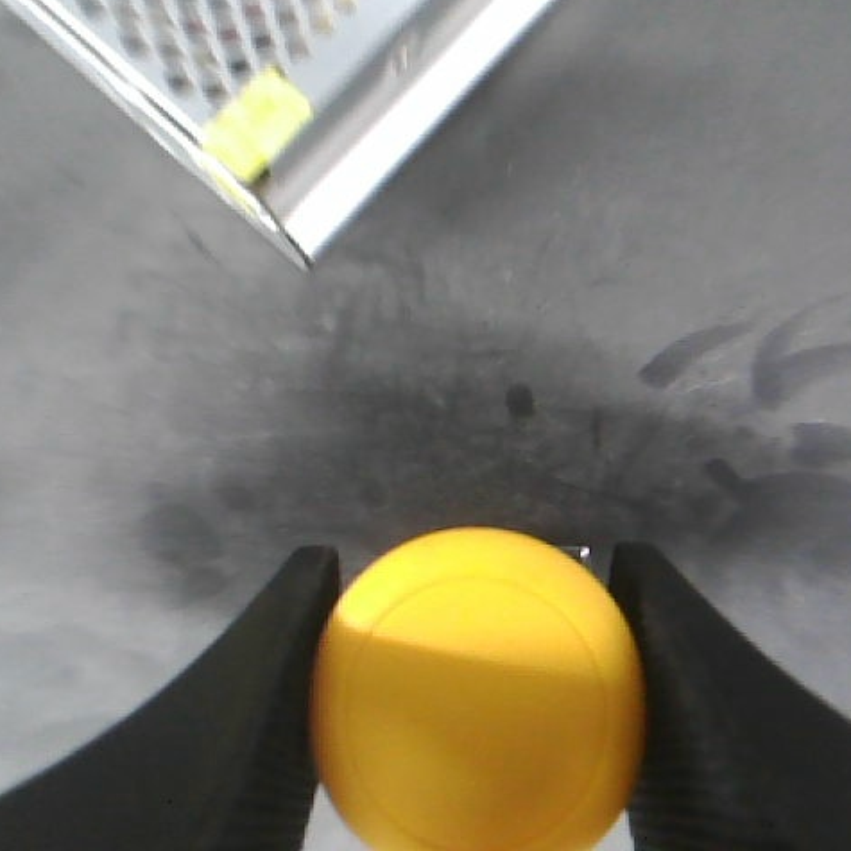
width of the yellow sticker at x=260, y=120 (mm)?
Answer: 13 millimetres.
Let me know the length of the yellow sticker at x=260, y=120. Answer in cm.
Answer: 1.9 centimetres.
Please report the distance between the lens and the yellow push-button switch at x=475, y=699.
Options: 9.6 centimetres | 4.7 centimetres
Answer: 9.6 centimetres
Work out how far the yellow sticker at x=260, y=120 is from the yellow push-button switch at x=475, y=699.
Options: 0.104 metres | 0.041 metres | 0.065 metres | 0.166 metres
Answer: 0.104 metres
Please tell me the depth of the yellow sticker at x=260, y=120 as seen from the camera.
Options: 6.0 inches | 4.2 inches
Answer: 6.0 inches
